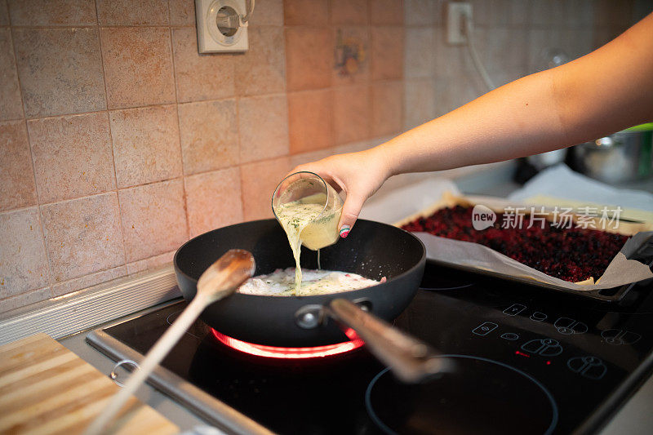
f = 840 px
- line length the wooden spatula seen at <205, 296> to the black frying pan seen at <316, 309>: 11.1 centimetres.
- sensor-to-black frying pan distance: 84.2 centimetres.
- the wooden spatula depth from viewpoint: 84.2 centimetres.
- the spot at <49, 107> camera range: 96.2 centimetres.
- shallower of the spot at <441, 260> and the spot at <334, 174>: The spot at <334, 174>.
